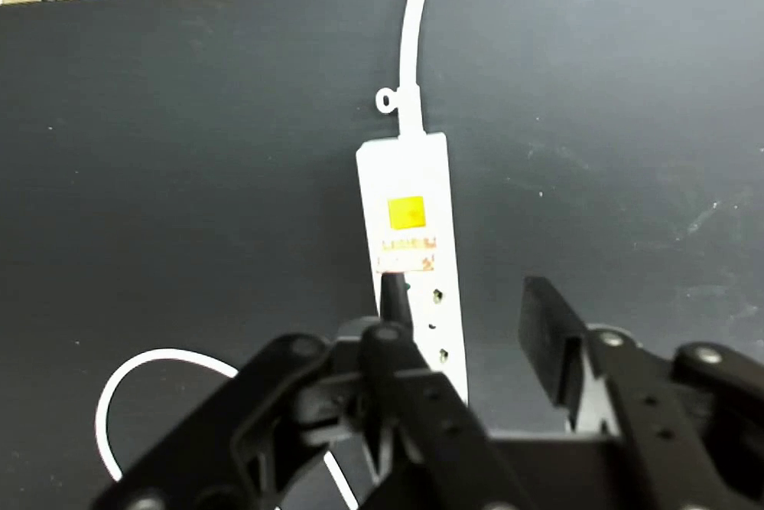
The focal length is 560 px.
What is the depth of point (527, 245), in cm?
35.7
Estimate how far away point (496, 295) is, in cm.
37.2
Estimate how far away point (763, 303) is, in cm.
34.4
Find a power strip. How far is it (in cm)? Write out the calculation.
Pixel: (404, 167)
Opposite edges: (372, 274), (456, 266)
Size in the image = √((456 - 372)² + (274 - 266)²) = 84 px
Real size ≈ 5.0 cm
Depth = focal length · real size / size in the image = 560 · 5.0 / 84 = 33.3 cm
